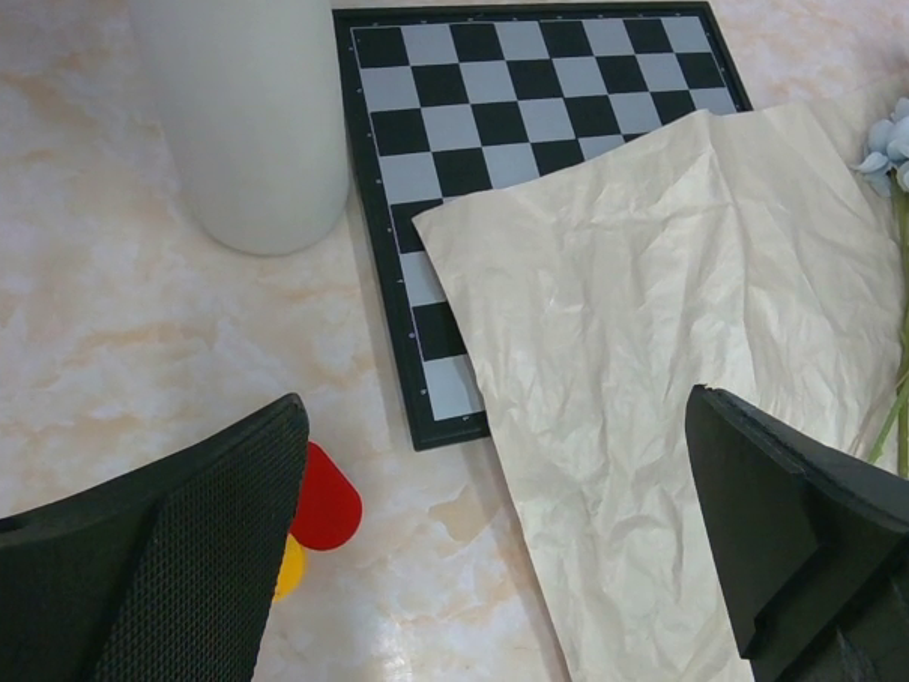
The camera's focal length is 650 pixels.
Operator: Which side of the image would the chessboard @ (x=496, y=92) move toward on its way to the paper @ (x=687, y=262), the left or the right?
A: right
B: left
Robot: A
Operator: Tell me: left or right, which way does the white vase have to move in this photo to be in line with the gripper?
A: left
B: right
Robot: B
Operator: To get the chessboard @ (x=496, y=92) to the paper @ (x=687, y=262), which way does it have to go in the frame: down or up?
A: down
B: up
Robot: A
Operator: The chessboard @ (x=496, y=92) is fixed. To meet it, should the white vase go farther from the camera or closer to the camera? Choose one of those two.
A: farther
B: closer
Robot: A
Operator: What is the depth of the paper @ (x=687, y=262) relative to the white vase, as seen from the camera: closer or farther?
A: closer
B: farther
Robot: B
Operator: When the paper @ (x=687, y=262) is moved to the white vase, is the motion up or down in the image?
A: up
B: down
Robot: A
